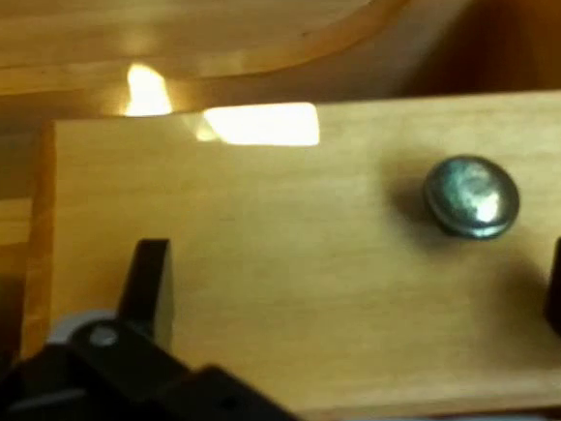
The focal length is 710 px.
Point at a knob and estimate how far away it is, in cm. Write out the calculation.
Pixel: (470, 196)
Endpoints: (423, 197), (519, 197)
Apparent span = 519 - 423 = 96 px
Physical span ≈ 2.2 cm
Depth = focal length · physical span / apparent span = 710 · 2.2 / 96 = 16.3 cm
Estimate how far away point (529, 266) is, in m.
0.173
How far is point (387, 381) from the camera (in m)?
0.158
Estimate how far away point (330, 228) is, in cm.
17.8
